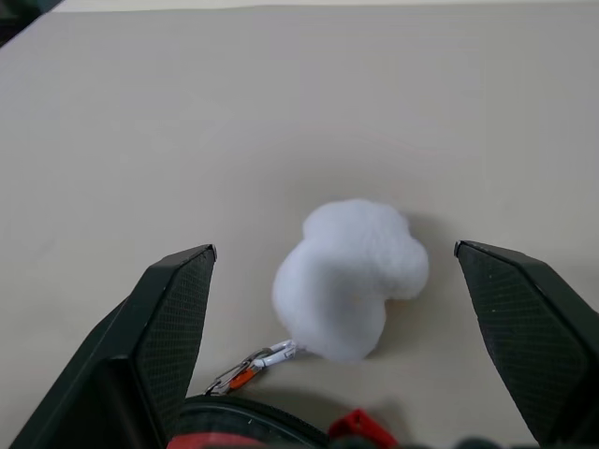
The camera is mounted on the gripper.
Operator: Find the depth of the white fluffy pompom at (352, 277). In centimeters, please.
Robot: About 14.4 centimeters.
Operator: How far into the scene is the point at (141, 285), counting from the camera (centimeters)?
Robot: About 7.3 centimeters.
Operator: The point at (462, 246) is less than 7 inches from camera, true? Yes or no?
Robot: Yes.
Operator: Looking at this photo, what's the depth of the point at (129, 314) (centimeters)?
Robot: About 6.6 centimeters.
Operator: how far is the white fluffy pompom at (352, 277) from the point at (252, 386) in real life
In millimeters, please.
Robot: About 66 millimeters.
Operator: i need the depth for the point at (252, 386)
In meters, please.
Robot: About 0.159 meters.
